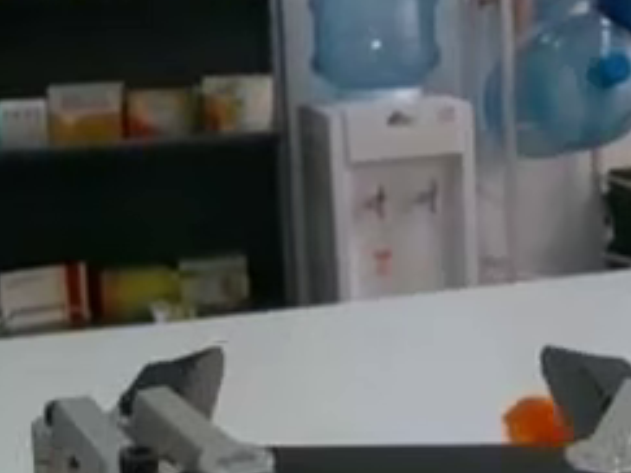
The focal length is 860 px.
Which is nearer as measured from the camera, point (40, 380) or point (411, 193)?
point (40, 380)

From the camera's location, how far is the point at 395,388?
536mm

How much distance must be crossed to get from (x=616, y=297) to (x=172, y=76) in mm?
1380

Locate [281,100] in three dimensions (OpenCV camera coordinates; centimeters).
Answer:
(-6.6, -27.5, 171.4)

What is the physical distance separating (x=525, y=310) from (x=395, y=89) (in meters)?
1.09

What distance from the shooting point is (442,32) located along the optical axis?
6.261ft

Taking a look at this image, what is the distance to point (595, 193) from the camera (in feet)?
6.87

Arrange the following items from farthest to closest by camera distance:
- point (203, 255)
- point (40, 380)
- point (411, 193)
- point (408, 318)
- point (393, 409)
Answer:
point (203, 255), point (411, 193), point (408, 318), point (40, 380), point (393, 409)

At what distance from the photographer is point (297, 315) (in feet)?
2.26

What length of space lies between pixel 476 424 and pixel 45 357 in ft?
1.06

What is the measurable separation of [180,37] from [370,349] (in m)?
1.40

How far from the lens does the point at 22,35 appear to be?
5.935 ft

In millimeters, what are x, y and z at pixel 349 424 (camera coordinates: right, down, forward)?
(20, 105, 493)

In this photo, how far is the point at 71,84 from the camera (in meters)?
1.84

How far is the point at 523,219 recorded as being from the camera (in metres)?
2.08

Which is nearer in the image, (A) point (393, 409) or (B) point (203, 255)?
(A) point (393, 409)

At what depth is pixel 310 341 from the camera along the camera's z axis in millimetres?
627

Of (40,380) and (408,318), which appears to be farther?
(408,318)

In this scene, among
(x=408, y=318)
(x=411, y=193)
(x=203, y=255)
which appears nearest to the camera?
(x=408, y=318)

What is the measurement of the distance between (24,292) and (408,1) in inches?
38.42

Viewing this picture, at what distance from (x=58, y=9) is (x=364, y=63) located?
2.215 ft

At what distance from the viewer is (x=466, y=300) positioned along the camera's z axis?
0.69 meters

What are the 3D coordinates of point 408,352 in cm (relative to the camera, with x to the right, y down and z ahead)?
(6.5, 7.9, 59.7)
